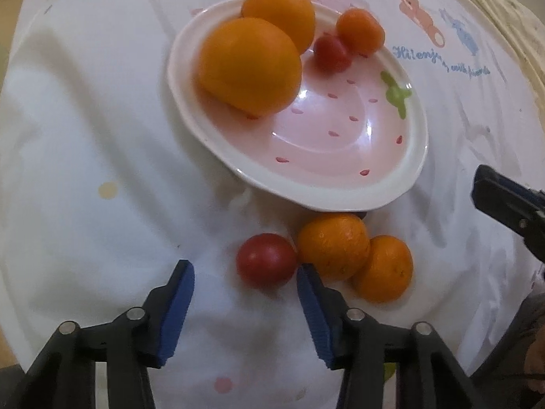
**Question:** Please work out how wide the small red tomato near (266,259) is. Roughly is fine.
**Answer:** Roughly 3 centimeters.

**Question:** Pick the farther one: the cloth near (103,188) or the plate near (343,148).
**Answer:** The plate.

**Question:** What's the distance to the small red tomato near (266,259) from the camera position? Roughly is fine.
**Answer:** Roughly 12 centimeters.

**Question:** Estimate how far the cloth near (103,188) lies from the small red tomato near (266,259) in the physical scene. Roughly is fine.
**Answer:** Roughly 9 centimeters.

